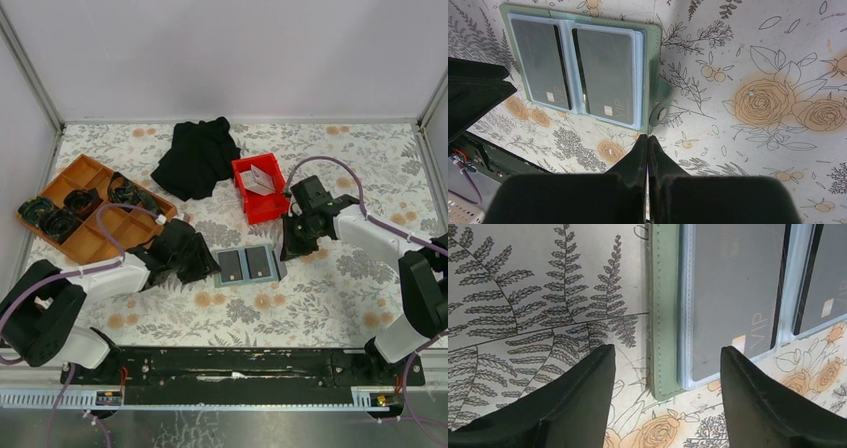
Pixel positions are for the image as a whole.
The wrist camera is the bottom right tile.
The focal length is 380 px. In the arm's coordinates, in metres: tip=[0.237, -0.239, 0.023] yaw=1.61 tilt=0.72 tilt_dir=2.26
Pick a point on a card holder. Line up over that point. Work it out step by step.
Card holder: pixel (665, 266)
Going straight down, the gripper lands at: (648, 336)
Gap right in the picture ~ 0.007 m
Gap up in the picture ~ 0.031 m
Picture right, in the arm's axes = (cos(yaw), sin(yaw)) = (cos(1.61), sin(1.61)) = (-0.039, 0.999)
Picture up, in the arm's axes = (-sin(yaw), cos(yaw)) = (-0.999, -0.039)
Move = gap right * picture right + gap up * picture up = 0.007 * (-0.039, 0.999) + 0.031 * (-0.999, -0.039) = (-0.031, 0.006) m
Goal = tip + move = (0.237, -0.239) + (-0.031, 0.006) = (0.206, -0.233) m
Distance to move = sqrt((-0.031)**2 + 0.006**2) = 0.032 m
Already lined up (within 0.02 m)? 0.032 >= 0.02, so no
